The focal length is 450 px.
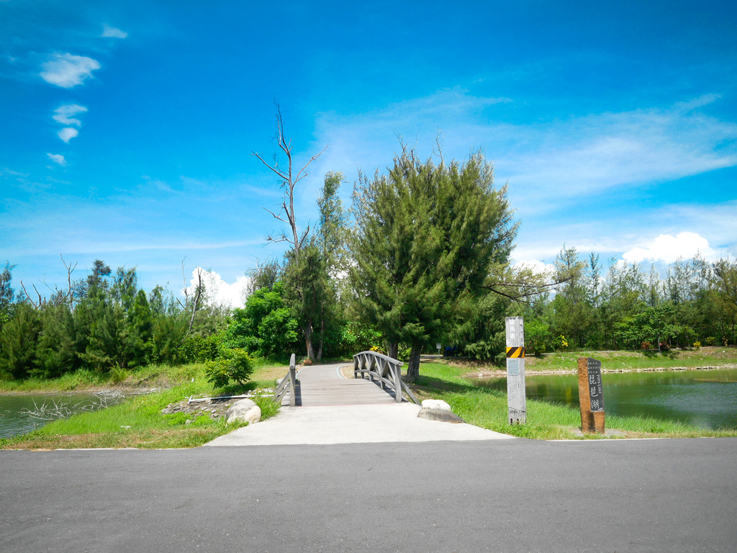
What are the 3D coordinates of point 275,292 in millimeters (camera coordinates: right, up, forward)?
(-6011, -1044, 29203)

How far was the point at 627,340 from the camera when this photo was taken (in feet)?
144

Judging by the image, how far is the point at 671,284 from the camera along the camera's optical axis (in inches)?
2263

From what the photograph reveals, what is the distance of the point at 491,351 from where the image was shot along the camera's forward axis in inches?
1361

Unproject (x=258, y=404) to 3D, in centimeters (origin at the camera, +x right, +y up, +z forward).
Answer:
(-267, -311, 1103)

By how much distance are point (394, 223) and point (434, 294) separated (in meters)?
3.23

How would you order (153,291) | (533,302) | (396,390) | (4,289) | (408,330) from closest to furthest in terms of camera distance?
(396,390) → (408,330) → (533,302) → (153,291) → (4,289)

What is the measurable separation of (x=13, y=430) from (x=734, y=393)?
1156 inches

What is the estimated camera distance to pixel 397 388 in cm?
1213

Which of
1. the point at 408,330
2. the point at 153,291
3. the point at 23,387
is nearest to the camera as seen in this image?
the point at 408,330

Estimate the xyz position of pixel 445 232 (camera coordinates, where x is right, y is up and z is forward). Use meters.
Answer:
(3.09, 1.78, 18.23)

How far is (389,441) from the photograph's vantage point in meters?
7.47

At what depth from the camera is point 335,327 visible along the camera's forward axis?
102 feet

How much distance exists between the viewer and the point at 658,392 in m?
22.8

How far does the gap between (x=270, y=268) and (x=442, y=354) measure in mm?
17408

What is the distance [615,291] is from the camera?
54.3 metres

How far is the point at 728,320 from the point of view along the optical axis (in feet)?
149

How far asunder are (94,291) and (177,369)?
9385mm

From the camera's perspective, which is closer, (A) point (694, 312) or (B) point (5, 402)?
(B) point (5, 402)

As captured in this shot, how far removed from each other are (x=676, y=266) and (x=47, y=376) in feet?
223

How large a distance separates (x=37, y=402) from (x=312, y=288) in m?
15.2

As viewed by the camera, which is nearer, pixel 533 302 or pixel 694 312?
pixel 533 302

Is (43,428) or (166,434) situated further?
(43,428)
